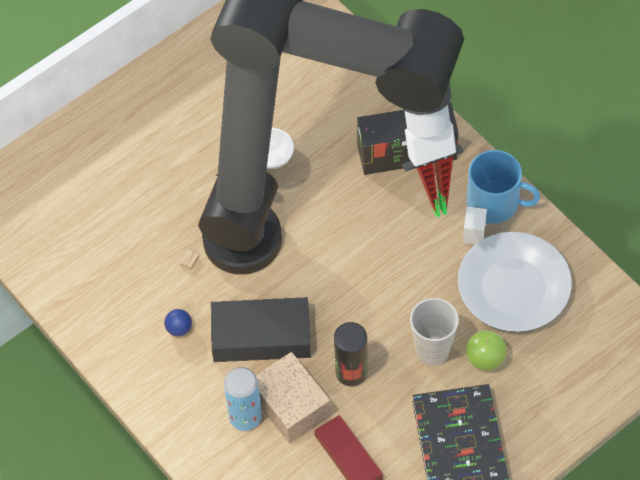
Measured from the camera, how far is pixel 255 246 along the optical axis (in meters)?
3.350

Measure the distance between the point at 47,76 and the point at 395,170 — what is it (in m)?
0.624

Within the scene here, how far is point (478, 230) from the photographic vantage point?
10.954ft

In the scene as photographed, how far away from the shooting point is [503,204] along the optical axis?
3.350 m

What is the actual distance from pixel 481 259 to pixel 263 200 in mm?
387

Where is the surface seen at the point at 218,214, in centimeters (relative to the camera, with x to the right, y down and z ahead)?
(-16.5, -4.1, 323.0)

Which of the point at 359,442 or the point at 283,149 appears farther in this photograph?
the point at 283,149

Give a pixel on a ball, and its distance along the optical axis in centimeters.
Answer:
(178, 322), 327.2 centimeters

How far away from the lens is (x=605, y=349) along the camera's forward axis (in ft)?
10.749

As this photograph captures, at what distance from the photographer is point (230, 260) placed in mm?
3338

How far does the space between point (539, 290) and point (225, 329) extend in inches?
20.88

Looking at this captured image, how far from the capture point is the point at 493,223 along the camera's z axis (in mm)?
3400

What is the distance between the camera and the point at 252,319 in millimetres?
3265

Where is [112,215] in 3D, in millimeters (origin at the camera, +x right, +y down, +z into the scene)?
(-357, -42, 3428)

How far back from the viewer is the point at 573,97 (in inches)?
167.63

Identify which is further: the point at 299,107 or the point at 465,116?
the point at 465,116

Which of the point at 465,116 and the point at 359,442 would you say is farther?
the point at 465,116

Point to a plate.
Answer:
[514,281]

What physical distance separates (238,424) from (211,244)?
0.333m
